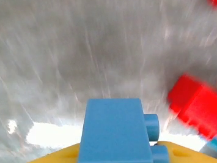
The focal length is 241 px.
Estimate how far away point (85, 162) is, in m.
0.062
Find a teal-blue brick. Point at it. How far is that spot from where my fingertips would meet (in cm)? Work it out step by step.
Where the fingertips would meet: at (124, 154), depth ≈ 9.4 cm
Teal-blue brick: at (112, 151), depth ≈ 6.6 cm
Ahead = object depth - fingertip depth = 6.6 - 9.4 = -2.8 cm
Right of the fingertips ≈ -0.4 cm
Down from the fingertips ≈ -1.1 cm
Total distance = √(ahead² + right² + down²) = √((-2.8)² + (-0.4)² + (-1.1)²) = 3.0 cm
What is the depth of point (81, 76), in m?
0.153
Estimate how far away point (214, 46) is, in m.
0.159
